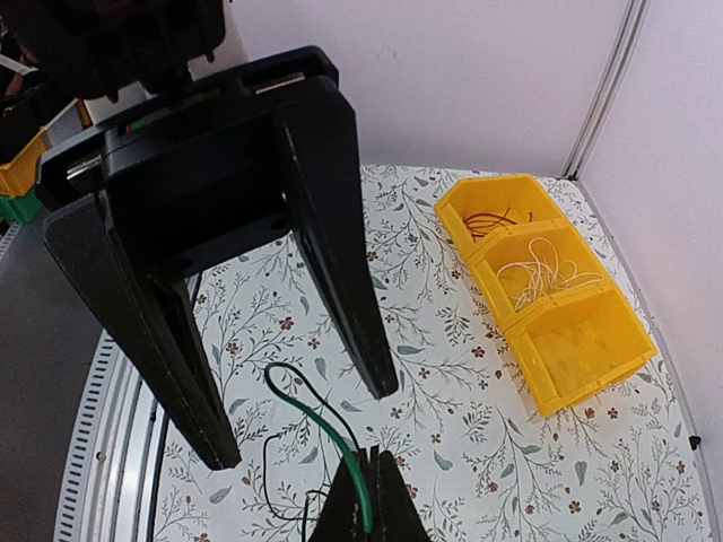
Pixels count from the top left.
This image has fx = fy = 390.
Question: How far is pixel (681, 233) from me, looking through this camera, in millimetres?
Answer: 470 millimetres.

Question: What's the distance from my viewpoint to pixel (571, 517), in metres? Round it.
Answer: 0.33 metres.

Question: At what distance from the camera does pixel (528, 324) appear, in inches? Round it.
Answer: 17 inches.

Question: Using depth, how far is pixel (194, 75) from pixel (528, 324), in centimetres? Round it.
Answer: 44 centimetres.

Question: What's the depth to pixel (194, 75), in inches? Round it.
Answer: 4 inches.

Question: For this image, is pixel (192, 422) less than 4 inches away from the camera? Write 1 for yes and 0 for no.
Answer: 1

